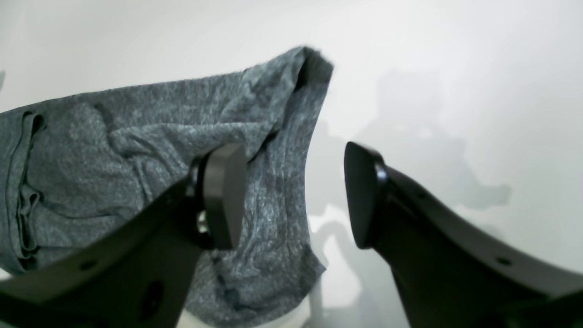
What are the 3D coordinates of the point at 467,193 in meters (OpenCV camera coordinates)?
(0.136, 0.022, 0.191)

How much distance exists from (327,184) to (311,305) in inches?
3.86

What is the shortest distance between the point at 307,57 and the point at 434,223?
0.18 metres

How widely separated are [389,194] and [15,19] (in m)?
0.41

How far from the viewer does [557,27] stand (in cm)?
19.0

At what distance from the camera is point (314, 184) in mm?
206

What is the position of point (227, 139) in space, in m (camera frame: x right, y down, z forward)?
(-0.056, -0.021, 0.214)

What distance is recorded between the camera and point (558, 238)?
181 mm

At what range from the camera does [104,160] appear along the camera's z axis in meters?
0.23

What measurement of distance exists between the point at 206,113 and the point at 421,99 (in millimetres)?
183

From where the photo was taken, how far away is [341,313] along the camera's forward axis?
19.6 cm

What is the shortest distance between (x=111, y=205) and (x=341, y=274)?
8.43 inches

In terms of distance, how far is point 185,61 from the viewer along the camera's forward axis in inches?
9.05

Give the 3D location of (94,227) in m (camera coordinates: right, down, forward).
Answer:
(-0.183, 0.058, 0.230)

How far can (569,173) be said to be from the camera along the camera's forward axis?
0.18 meters

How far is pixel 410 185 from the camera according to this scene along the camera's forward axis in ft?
0.26

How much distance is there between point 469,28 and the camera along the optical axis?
0.653ft

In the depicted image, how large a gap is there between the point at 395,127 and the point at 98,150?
0.27 m
